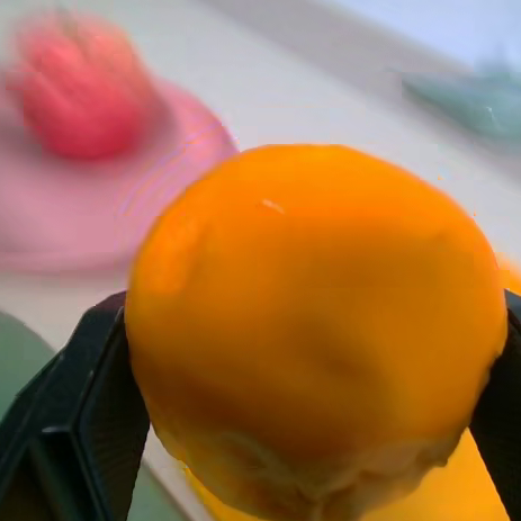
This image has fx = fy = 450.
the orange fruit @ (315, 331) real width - 5.6 centimetres
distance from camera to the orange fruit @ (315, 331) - 5.8 centimetres
